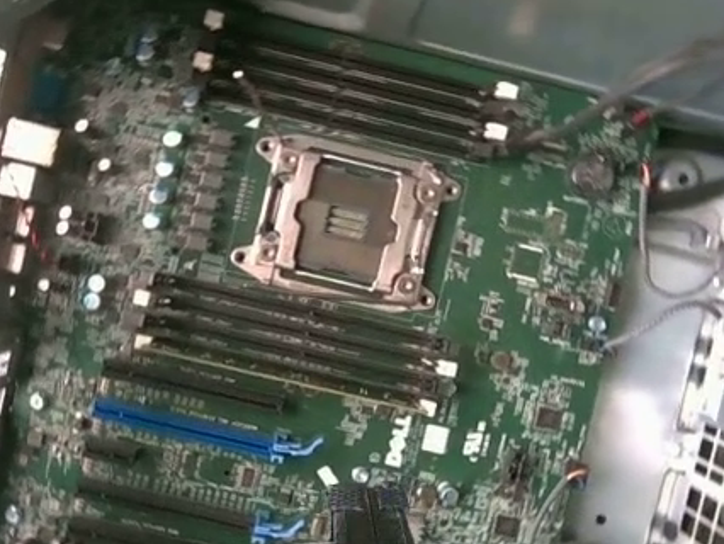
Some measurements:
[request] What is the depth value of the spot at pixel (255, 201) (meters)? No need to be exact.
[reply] approximately 0.33 meters
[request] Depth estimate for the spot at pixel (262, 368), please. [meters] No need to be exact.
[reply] approximately 0.33 meters
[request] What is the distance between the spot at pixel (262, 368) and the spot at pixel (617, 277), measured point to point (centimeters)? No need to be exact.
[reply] approximately 19 centimeters
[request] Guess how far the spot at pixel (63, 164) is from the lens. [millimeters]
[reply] approximately 323 millimeters
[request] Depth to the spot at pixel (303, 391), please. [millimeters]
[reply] approximately 335 millimeters
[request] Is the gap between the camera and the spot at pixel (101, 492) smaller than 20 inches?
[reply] yes
